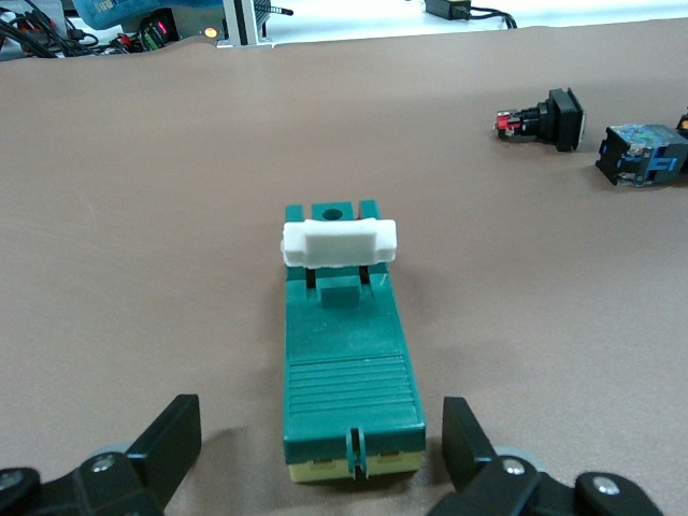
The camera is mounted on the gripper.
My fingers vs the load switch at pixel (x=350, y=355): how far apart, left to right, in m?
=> right by 0.012 m
